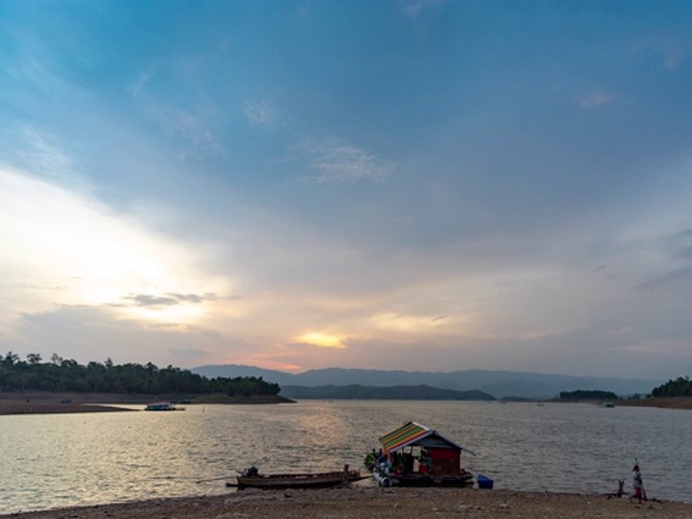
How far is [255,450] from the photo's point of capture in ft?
199

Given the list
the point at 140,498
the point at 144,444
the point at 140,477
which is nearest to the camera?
the point at 140,498

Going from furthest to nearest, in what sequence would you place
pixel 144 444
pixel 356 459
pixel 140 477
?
1. pixel 144 444
2. pixel 356 459
3. pixel 140 477

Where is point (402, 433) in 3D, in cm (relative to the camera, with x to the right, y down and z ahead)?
(463, 1409, 4212)

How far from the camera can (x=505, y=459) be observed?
53787 mm

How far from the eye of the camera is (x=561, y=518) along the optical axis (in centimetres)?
2355

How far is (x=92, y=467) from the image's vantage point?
46568 millimetres

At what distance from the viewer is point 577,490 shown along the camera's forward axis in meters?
35.9

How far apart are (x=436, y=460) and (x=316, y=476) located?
27.9 ft

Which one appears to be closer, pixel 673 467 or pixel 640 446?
pixel 673 467

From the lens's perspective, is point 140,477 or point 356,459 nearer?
point 140,477

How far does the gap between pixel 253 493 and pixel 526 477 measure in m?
22.5

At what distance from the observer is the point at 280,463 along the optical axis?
50.3m

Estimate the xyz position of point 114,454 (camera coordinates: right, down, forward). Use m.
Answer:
(-23.70, 20.32, 55.90)

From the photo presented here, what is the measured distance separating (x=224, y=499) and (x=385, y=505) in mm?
9689

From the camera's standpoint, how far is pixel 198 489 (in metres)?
36.4

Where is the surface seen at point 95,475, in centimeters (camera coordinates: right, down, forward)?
(-1955, 1709, 4272)

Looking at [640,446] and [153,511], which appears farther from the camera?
[640,446]

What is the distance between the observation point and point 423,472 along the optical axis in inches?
1475

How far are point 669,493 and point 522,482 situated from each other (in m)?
9.96

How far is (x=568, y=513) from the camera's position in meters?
24.9

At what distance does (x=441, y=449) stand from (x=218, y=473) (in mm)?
18545

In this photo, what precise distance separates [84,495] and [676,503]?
36.5m
